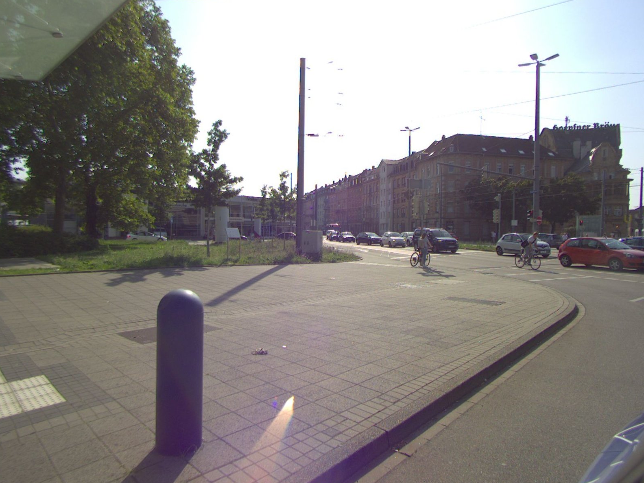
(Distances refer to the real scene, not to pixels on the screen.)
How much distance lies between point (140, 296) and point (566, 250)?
20.5 metres

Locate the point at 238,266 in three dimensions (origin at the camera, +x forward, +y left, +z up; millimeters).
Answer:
(14663, 3069, -880)

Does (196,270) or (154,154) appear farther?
(154,154)

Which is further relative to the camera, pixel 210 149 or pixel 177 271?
pixel 210 149

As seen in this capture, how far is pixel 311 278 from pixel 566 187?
7107cm

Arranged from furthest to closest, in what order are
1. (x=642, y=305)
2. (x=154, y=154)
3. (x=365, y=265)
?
(x=154, y=154) → (x=365, y=265) → (x=642, y=305)

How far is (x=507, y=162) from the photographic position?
76.4 m

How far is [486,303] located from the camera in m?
8.52

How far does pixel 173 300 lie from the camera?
810 cm

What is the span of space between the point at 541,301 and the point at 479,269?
9712 mm

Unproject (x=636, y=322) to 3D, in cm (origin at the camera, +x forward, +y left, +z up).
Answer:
(736, -549, -136)

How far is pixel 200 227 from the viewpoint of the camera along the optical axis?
216 feet

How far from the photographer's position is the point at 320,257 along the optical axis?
63.1 ft

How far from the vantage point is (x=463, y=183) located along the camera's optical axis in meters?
74.0

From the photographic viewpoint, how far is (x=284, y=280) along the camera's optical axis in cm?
1165

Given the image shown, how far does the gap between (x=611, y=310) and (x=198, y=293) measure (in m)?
8.62

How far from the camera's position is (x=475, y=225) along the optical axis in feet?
246

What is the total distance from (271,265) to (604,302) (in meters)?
10.5

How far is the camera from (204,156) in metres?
17.3

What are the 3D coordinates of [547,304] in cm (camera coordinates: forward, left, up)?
(850, -460, -123)

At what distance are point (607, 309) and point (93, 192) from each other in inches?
1609

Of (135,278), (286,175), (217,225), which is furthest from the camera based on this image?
(217,225)
